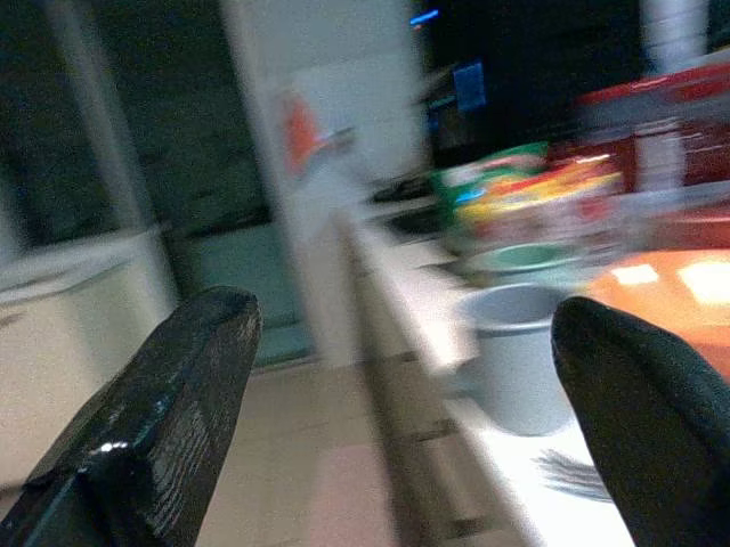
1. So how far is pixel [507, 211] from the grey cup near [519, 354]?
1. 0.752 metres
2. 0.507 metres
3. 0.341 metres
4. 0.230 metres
4. 0.230 metres
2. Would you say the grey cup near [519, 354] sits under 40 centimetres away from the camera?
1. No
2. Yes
2. Yes
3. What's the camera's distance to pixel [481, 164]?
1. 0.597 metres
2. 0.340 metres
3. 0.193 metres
1. 0.597 metres
